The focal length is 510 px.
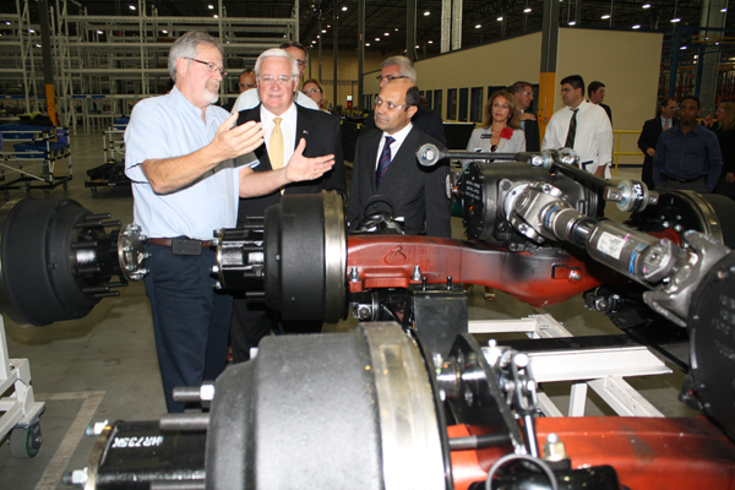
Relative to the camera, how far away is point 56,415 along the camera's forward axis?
236 centimetres

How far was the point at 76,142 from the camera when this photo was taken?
13477 millimetres

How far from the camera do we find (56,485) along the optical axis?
189 cm

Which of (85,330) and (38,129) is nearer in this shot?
(85,330)

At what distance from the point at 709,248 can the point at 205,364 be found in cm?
179

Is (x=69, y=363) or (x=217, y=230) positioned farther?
(x=69, y=363)

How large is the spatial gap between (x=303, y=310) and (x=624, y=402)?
1170 mm

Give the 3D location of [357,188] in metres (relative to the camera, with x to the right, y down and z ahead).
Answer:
(-0.05, -0.29, 2.55)

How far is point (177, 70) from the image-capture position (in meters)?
1.73

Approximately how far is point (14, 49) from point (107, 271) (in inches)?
666

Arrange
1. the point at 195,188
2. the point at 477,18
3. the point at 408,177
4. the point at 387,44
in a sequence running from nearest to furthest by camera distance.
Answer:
the point at 195,188 → the point at 408,177 → the point at 477,18 → the point at 387,44

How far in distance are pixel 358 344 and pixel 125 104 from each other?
14.9 metres

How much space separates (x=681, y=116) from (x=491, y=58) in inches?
330

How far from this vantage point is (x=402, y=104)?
2369 mm

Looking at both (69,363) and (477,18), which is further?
(477,18)

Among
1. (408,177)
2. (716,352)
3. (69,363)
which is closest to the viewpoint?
(716,352)

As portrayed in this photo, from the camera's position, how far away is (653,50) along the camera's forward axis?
440 inches

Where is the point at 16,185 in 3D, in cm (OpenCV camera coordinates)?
(-530, -90, 762)

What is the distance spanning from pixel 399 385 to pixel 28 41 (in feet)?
48.3

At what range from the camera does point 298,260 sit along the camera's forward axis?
1150 millimetres

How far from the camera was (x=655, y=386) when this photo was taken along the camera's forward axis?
8.64ft

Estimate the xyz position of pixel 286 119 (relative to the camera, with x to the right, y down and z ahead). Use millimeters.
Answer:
(-380, -586, 2355)

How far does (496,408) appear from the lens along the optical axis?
0.60m
